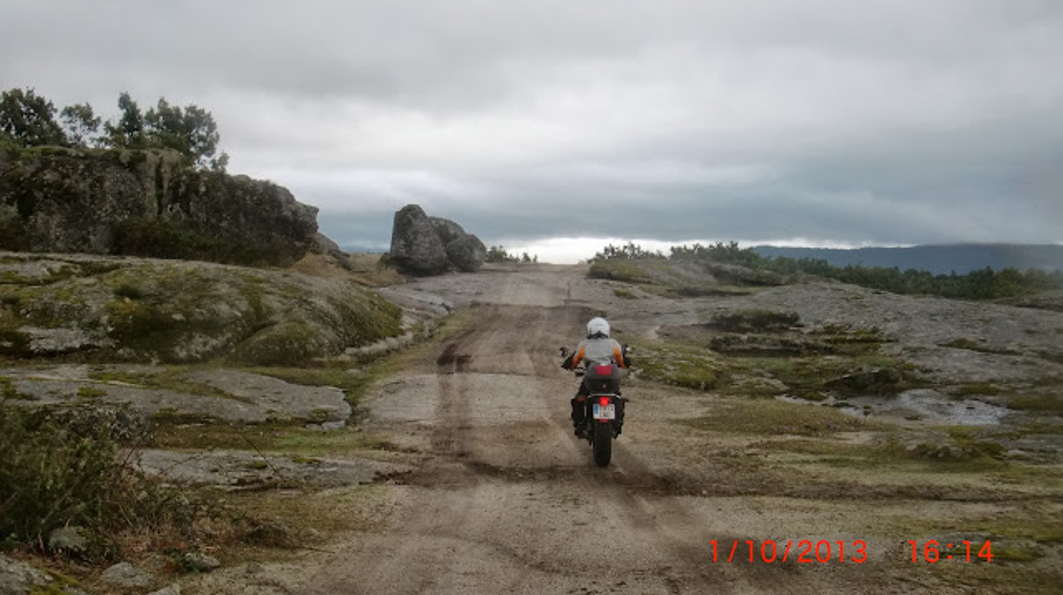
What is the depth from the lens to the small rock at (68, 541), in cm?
675.8
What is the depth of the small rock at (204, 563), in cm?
722.7
